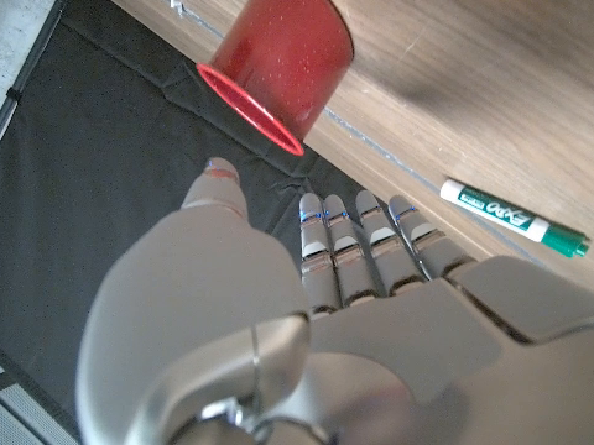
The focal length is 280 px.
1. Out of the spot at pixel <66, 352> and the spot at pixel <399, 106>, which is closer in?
It's the spot at pixel <399, 106>.
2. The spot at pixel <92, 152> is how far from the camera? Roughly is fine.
0.75 metres.
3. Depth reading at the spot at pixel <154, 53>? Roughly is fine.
I'd estimate 0.73 metres.
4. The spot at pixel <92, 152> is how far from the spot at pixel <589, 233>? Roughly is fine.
Around 0.93 metres.
